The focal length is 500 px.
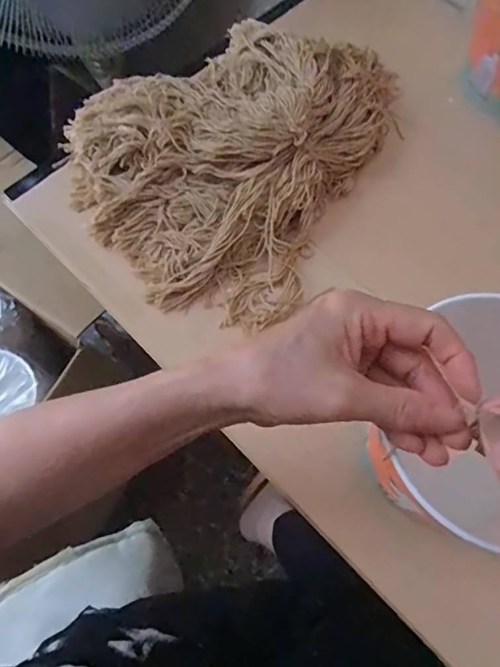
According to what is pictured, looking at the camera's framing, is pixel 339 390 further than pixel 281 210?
No

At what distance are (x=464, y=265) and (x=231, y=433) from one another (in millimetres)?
333

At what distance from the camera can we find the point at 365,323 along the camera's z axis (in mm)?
267

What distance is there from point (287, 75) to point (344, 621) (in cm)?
56.1

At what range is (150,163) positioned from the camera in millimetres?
506

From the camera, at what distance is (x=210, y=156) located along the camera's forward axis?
0.500m

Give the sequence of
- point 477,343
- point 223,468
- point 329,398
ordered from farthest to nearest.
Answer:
point 223,468
point 477,343
point 329,398

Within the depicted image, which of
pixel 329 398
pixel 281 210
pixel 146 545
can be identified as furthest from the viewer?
pixel 146 545

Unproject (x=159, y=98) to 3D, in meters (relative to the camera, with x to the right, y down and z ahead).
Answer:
(-0.097, -0.250, 0.529)

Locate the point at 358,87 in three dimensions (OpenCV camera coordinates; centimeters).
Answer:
(11.6, -26.4, 53.2)

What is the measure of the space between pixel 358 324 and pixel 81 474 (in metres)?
0.188

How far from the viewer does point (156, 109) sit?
20.48 inches

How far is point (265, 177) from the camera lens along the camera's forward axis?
48.8 cm

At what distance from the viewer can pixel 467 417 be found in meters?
0.261

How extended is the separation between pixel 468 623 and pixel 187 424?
10.34 inches

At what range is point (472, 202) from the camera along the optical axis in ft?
1.842

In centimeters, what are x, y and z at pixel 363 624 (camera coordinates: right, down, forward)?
(11.1, 28.4, 48.4)

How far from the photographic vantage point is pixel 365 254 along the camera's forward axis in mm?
557

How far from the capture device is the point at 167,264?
1.596 ft

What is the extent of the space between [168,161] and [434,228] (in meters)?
0.304

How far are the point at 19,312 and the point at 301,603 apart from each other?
574 millimetres

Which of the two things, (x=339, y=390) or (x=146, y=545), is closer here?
(x=339, y=390)
